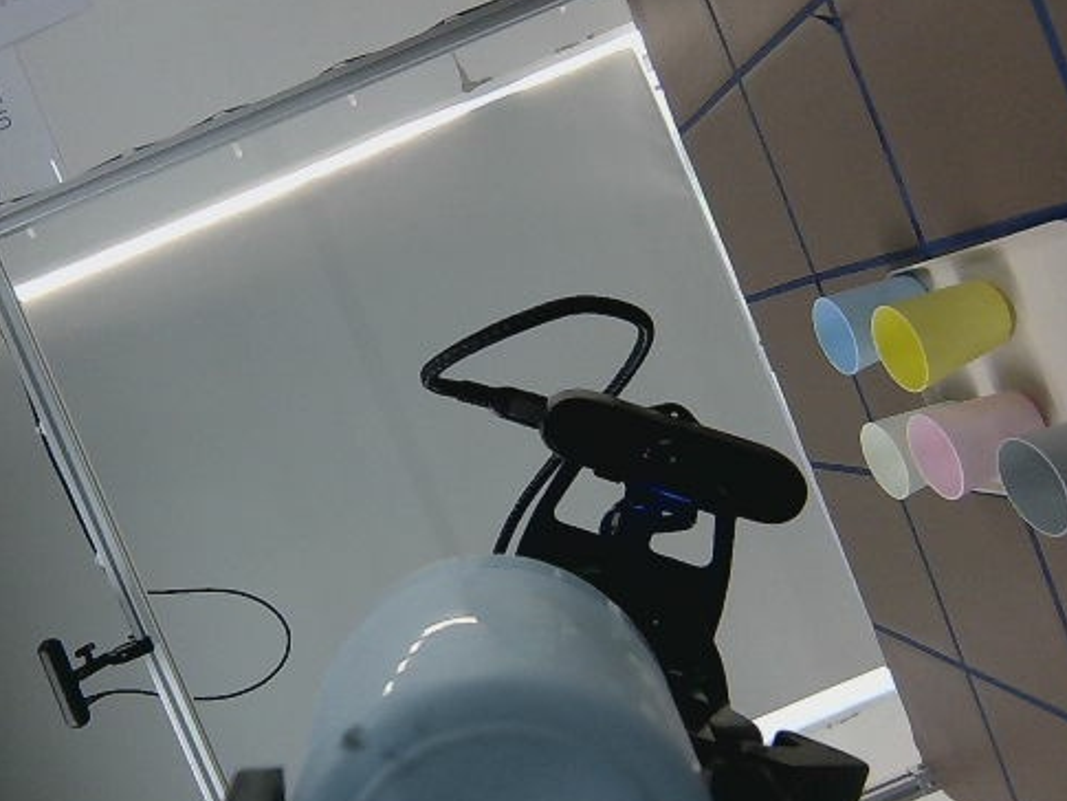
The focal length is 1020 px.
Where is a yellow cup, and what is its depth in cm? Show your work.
Position in the image: (929, 335)
Edge pixels: (930, 294), (959, 365)
Size in pixels = sqrt((959 - 930)^2 + (365 - 294)^2) = 77 px
Actual size: about 6.1 cm
Distance from the camera = focal length * actual size / size in pixels = 1020 * 6.1 / 77 = 80.8 cm
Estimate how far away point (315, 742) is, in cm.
14.9
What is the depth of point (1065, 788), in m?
1.04
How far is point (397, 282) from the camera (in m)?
2.44
